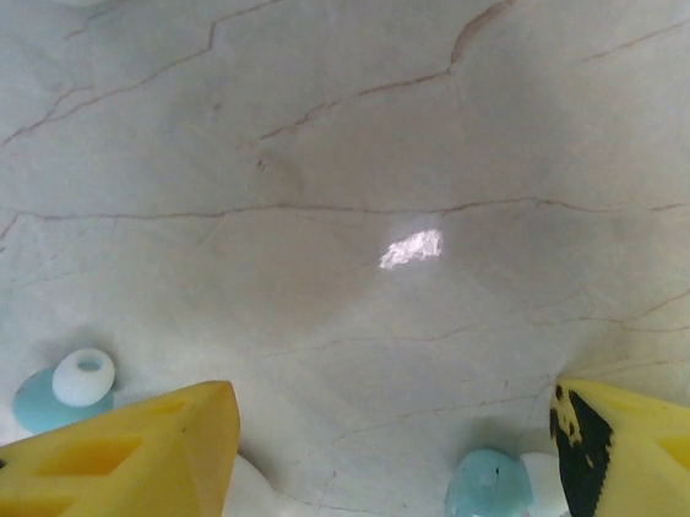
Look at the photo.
If you compare the blue bud near 489,486 and the white-tipped bud near 68,388, the one nearest the gripper jaws is the blue bud.
